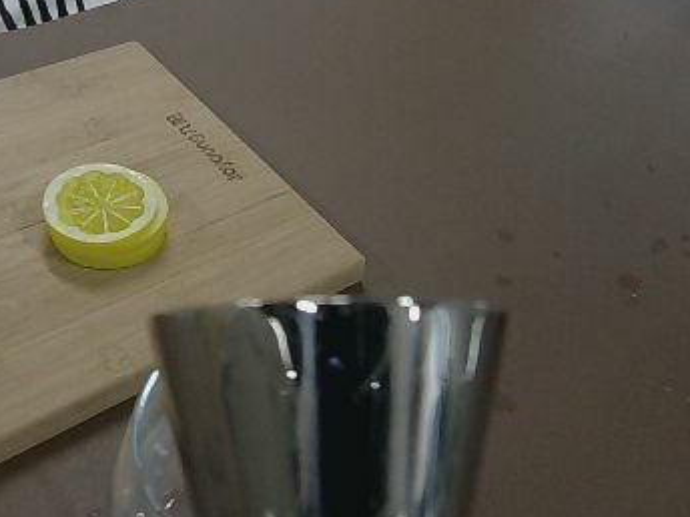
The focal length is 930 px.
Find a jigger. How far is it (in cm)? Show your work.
Pixel: (331, 415)
Edge pixels: (181, 456), (478, 456)
Apparent span = 478 - 181 = 297 px
Actual span ~ 3.8 cm
Depth = focal length * actual span / apparent span = 930 * 3.8 / 297 = 11.9 cm
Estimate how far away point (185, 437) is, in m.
0.12
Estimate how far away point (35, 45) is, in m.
0.64
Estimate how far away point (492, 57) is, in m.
0.69
